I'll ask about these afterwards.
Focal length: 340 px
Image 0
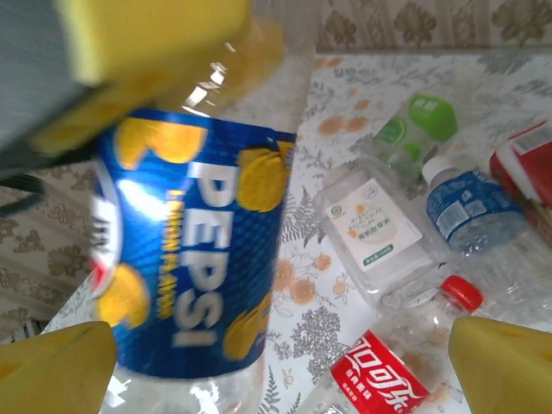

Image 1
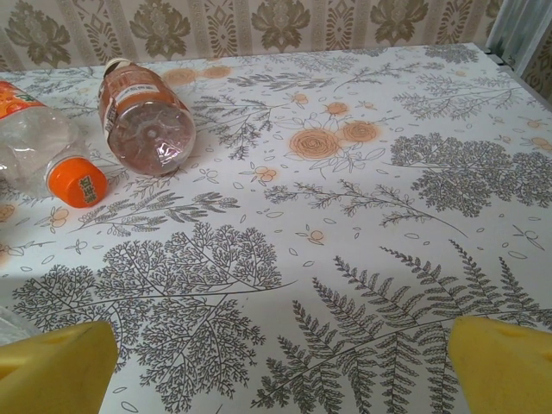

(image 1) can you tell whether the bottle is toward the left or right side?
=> Left
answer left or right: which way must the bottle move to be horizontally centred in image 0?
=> Left
